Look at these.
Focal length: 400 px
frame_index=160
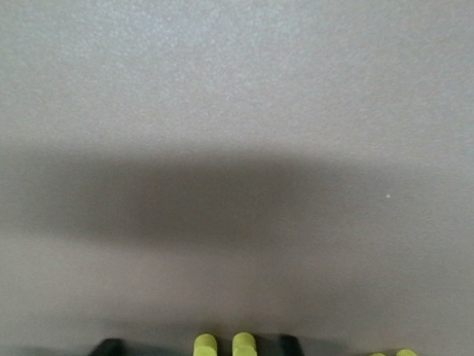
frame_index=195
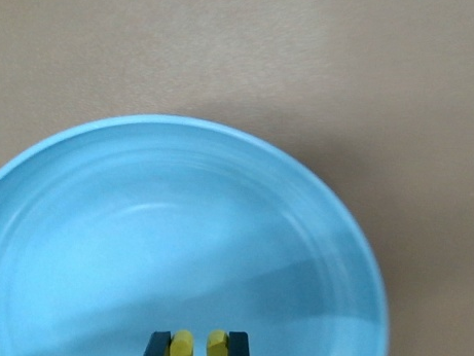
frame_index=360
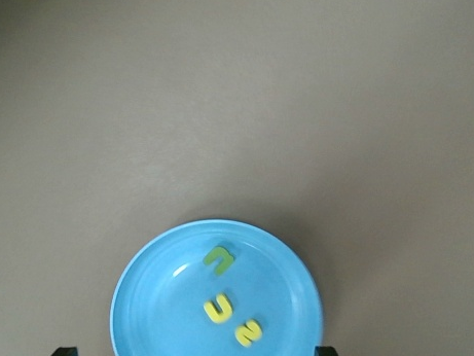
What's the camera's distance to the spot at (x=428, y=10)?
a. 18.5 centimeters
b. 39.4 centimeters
b
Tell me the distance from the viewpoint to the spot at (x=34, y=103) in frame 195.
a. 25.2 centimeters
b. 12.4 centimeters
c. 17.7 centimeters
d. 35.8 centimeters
c
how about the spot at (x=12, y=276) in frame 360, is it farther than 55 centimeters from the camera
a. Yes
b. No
b
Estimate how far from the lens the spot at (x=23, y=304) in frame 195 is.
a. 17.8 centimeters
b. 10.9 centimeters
a
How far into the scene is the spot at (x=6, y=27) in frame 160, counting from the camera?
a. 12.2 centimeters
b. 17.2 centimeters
a
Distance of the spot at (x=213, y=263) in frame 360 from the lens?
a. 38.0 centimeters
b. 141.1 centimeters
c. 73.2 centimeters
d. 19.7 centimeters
a
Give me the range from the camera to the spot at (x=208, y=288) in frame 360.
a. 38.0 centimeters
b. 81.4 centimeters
a
